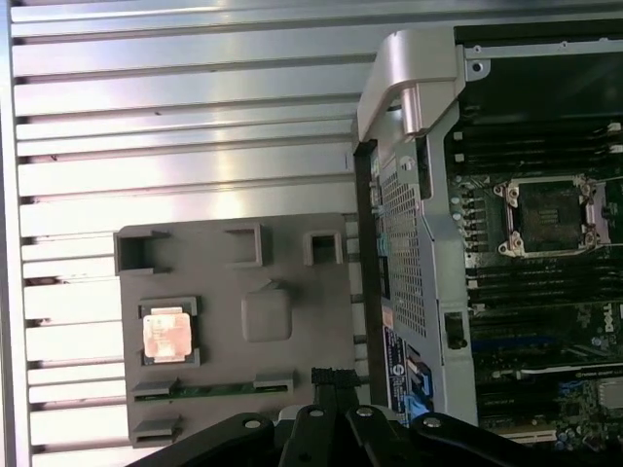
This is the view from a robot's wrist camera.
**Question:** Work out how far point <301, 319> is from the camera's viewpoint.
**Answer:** 14.4 in

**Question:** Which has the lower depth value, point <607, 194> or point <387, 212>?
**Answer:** Point <387, 212>

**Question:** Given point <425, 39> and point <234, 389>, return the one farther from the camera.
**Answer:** Point <234, 389>

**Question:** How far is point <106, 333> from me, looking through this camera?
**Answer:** 14.4 in

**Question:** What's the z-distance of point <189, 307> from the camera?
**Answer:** 13.9 in

